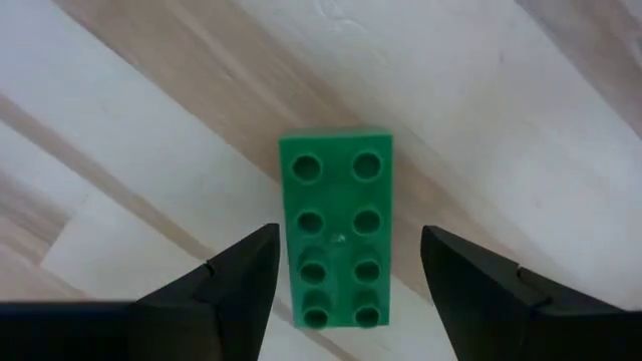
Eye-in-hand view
The distance from the camera to the pale wooden desk at (482, 110) comes out to 11 centimetres.
Measured from the camera, the farther of point (130, 295) and point (594, 116) is point (130, 295).
Along the camera's viewing axis, point (195, 166) is 12 centimetres out.
The camera sees point (624, 117) at a depth of 11 centimetres.
The camera sees point (156, 156) at a depth of 12 centimetres.
Looking through the camera, point (603, 55) is about 10 centimetres away.
The camera is separated from point (29, 135) by 12 centimetres.
